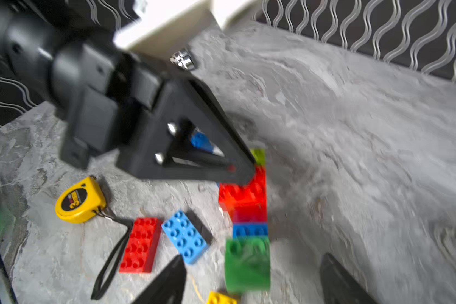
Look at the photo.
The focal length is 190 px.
To line up with the gripper, the blue brick at (182, 234) should be shifted sideways, as seen in the image, to the right.
the depth move for the small green brick at (246, 259) to reach the blue brick at (182, 234), relative to the camera, is farther
